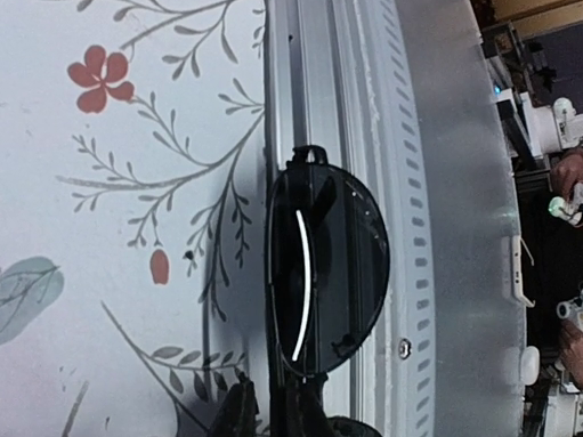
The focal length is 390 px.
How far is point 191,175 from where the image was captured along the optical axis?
102 millimetres

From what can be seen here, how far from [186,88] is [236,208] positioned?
0.038 m

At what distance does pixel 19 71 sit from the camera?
2.65 inches

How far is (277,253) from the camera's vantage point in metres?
0.102

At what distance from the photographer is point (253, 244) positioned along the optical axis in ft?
0.379

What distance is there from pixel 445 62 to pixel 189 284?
32.3cm

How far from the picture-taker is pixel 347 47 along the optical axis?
0.177 meters

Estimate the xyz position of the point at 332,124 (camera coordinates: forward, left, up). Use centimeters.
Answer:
(15.7, -1.7, 3.8)

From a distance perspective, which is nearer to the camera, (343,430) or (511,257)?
(343,430)

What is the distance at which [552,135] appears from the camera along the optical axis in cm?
71.8

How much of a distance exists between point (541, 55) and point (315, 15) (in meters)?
3.603

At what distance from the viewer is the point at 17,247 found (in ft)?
0.214

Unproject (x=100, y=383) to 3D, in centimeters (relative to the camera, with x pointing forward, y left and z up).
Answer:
(7.4, 4.2, -3.8)

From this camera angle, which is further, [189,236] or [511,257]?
[511,257]

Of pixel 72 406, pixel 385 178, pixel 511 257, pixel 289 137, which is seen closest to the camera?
pixel 72 406

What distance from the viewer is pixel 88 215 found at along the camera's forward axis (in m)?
0.079

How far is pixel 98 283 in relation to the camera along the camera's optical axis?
0.078 meters

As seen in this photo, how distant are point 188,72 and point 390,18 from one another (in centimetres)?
18.5

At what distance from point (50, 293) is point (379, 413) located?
14.3cm

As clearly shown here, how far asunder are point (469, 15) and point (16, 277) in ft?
2.260

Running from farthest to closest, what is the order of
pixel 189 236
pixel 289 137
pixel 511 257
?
pixel 511 257 > pixel 289 137 > pixel 189 236

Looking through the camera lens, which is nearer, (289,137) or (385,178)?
(289,137)

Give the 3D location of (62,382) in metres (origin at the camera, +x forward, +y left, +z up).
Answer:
(0.068, 0.048, -0.036)
